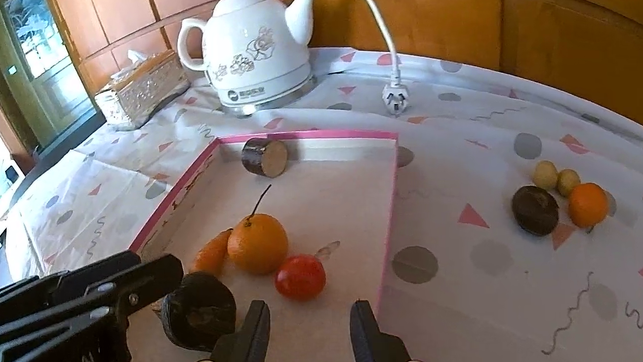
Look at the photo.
Query: Suppose someone insists the dark round fruit @ x=200, y=309 is not closer to the camera than the white kettle. Are they wrong or right?
Result: Wrong
Query: If the photo were read like a map with north at the top, which of the dark cut cylinder @ x=266, y=158 or the carrot would be further south?
Result: The carrot
Query: Which image direction, right or left, takes a centred tool away from the carrot?
Result: Right
Query: Would the horizontal pixel coordinate of the centre be smaller than that of the carrot?
Result: No
Query: Moving the red tomato @ x=299, y=276 and the white kettle only sideways so that one eclipses the other as seen from the camera, which does the eclipsing, the white kettle or the red tomato @ x=299, y=276?
Result: The red tomato
